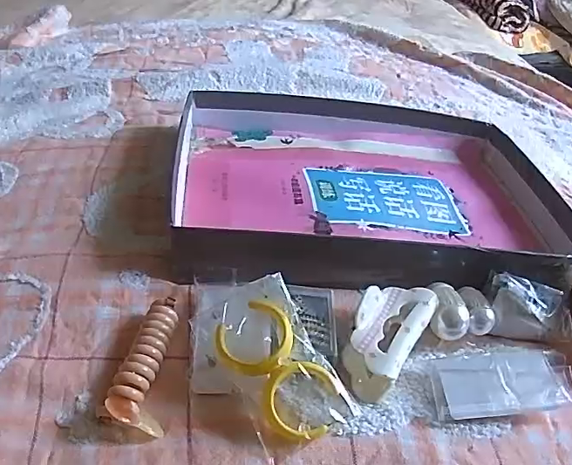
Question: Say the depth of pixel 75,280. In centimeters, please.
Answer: It's roughly 30.0 cm from the lens.

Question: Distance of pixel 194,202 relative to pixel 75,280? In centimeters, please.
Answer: I'd say 11.6 cm.

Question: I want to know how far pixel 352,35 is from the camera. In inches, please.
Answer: Pixel 352,35 sits about 35.4 in away.

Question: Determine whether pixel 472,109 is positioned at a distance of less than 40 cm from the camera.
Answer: No.

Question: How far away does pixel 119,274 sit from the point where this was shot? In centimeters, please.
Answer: 31.0 cm, roughly.

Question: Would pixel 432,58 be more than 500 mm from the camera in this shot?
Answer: Yes.

